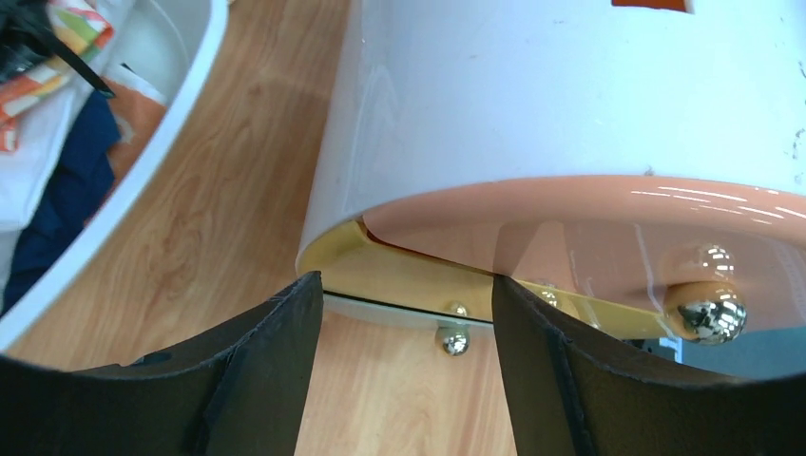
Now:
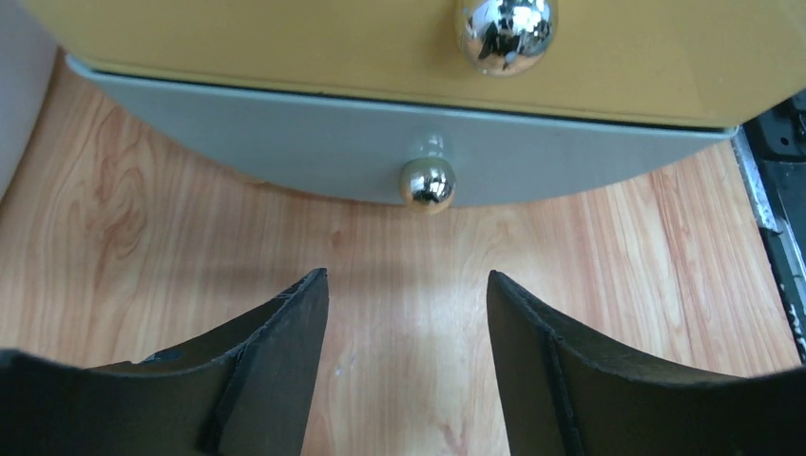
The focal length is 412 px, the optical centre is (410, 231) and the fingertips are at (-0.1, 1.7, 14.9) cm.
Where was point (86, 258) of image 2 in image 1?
[144, 293]
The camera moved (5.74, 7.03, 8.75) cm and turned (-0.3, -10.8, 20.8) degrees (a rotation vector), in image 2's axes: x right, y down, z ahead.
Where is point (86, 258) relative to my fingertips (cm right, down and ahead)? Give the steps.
Same point in image 1: (144, 293)
Lens distortion: small
Corrected for the turn = (144, 293) rotated by (0.3, 10.8, -20.8) degrees = (276, 355)
Parallax in x = 276 - 86 = 190 px
Pixels from centre = 276 - 410 = -134 px
Depth = (focal length * move right - pixels from centre * move ahead) / parallax = (412 * 5.74 - (-134) * 8.75) / 190 = (2364.88 - (-1172.5)) / 190 = 3537.38 / 190 = 18.6 cm
Right of the camera ≈ -14.9 cm
Down from the camera ≈ 1.2 cm
Offset = (right, down, depth) - fingertips = (-14.9, 1.2, 18.6) - (-0.1, 1.7, 14.9) = (-14.8, -0.5, 3.7) cm
If I closed now, would that point be between the fingertips? no
